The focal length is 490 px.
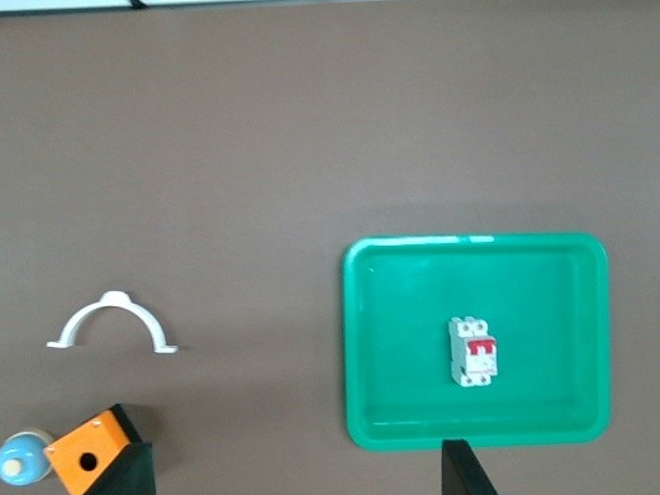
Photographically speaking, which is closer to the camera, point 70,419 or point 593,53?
point 70,419

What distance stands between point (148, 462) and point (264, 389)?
1.585 feet

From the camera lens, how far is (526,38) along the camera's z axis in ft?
2.11

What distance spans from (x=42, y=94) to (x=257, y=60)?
27.1 centimetres

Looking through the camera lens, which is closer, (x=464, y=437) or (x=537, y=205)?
(x=464, y=437)

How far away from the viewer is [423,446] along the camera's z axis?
23.25 inches

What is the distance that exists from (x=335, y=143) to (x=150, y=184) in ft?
0.78

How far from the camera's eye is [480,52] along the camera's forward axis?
640 millimetres

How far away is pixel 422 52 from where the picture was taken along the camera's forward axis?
63.7 cm

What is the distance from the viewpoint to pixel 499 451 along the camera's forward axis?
0.62 metres

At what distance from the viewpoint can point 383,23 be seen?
2.087 ft

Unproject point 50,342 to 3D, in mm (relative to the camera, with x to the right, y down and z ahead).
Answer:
(-348, 118, 601)

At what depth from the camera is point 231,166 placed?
62.1 centimetres

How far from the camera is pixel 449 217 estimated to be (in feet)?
2.07

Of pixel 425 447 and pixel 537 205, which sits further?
pixel 537 205

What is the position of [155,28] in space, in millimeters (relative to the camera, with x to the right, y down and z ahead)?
(-219, -274, 624)

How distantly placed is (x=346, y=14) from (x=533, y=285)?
422mm

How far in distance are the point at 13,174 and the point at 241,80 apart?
12.08 inches

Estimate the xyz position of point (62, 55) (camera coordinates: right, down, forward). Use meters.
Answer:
(-0.333, -0.240, 0.618)

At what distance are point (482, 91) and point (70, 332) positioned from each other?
597 millimetres

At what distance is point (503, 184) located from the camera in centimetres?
63.4
